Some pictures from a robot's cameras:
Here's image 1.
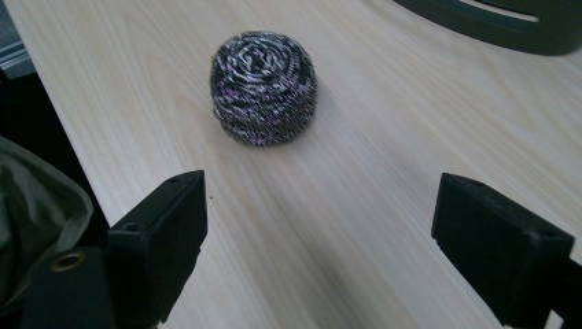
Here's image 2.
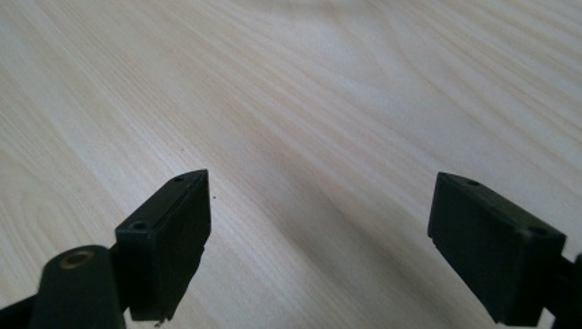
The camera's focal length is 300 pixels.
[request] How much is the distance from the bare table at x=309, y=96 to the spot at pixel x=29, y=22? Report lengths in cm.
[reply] 18.5
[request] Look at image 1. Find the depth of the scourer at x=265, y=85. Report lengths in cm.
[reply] 14.9
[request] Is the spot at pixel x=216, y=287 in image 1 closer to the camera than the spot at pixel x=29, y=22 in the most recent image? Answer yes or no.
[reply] yes
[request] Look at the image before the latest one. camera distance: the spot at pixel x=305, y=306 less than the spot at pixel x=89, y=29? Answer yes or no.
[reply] yes
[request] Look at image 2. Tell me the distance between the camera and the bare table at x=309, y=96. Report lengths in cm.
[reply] 14.3
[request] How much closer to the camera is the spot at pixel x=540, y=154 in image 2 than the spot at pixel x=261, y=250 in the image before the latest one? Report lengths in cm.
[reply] 3.8
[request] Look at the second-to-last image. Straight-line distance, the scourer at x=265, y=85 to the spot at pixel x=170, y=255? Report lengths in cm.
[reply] 9.9
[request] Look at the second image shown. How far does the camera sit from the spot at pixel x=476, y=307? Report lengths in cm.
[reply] 11.6
